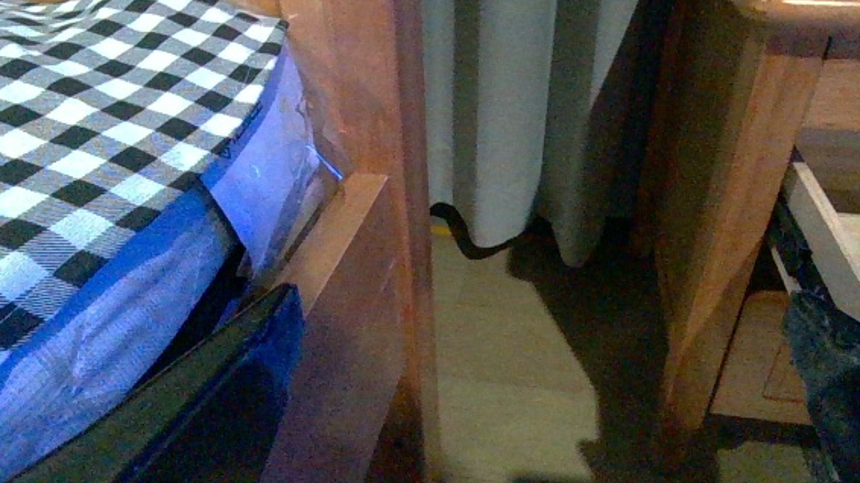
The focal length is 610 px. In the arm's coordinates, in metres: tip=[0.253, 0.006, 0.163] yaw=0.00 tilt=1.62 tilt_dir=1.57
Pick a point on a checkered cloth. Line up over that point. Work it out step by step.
Checkered cloth: pixel (129, 82)
Spot straight below the gripper: below the image
Offset right in the image ≈ -0.144 m
Offset up in the image ≈ 0.143 m
Image right, in the arm's axes = (cos(yaw), sin(yaw)) = (cos(0.00), sin(0.00)) = (1.000, 0.000)
Image up, in the arm's axes = (-sin(yaw), cos(yaw)) = (0.000, 1.000)
Move = offset right · image right + offset up · image up = -0.144 · (1.000, 0.000) + 0.143 · (0.000, 1.000) = (-0.144, 0.143) m
New position = tip + move = (0.253, 0.006) + (-0.144, 0.143) = (0.109, 0.149) m
Distance to move = √((-0.144)² + 0.143²) = 0.203 m
Already lined up (within 0.02 m)? 0.203 ≥ 0.02, so no
